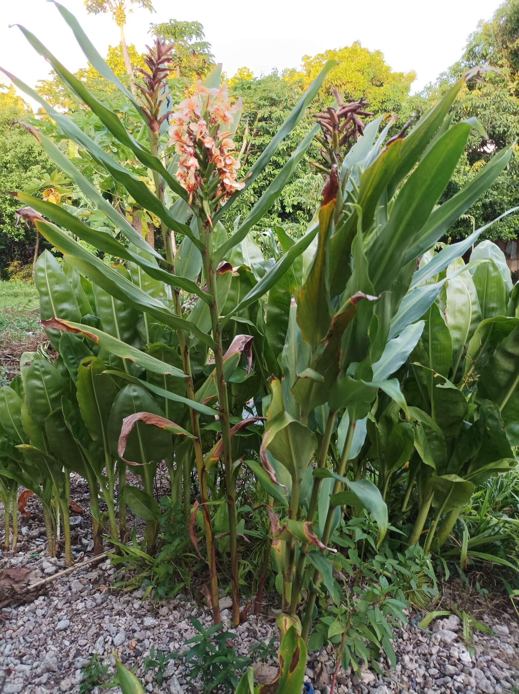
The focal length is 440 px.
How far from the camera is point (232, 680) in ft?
2.73

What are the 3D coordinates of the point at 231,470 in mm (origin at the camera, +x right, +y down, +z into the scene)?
(-58, 254, 896)

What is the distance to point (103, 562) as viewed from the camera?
135 centimetres

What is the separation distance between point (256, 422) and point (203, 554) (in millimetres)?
525

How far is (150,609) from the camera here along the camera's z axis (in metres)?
1.16

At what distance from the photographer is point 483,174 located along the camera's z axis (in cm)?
69

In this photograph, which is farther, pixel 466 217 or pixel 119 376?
pixel 466 217

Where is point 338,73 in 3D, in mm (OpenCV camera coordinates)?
(2074, -7198, 11477)

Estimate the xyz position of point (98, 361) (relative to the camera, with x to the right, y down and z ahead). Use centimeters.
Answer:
(-39, 4, 106)

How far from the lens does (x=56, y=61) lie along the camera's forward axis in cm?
70

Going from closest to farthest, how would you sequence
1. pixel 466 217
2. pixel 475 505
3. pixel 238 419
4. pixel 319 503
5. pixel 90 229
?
pixel 90 229 → pixel 319 503 → pixel 238 419 → pixel 475 505 → pixel 466 217

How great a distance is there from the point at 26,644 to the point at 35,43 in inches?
50.9

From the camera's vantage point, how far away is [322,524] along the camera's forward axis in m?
0.93

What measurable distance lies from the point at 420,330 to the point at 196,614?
0.91 m

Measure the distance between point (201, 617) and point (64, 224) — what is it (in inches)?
39.4

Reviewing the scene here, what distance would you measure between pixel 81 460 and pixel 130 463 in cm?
41

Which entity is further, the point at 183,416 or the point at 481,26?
the point at 481,26

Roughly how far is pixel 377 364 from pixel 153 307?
0.44m

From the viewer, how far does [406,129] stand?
2.13ft

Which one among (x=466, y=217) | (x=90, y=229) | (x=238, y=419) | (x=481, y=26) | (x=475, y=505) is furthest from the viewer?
(x=481, y=26)

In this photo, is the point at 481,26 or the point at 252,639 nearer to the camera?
the point at 252,639

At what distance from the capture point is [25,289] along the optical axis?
841 cm

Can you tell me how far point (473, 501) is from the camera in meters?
1.60
